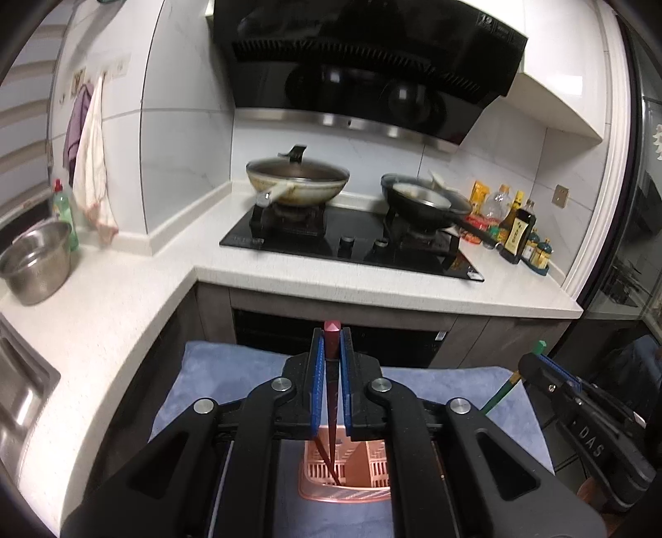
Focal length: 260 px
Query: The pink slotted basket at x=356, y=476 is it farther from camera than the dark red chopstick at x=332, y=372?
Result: Yes.
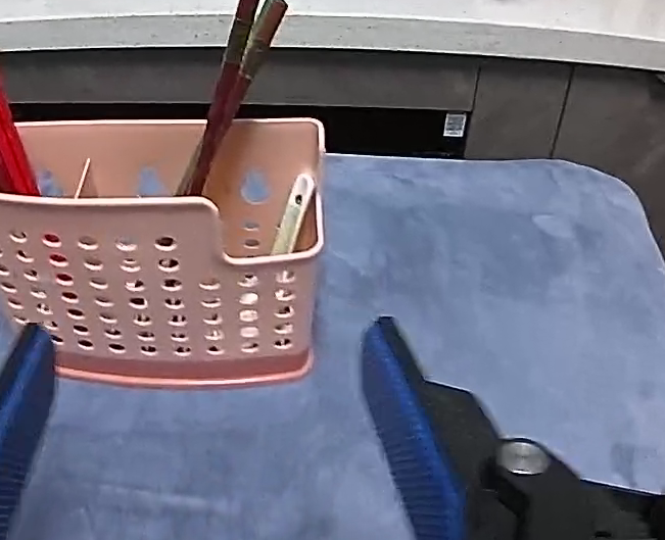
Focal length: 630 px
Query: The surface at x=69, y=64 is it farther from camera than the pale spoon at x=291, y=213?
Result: Yes.
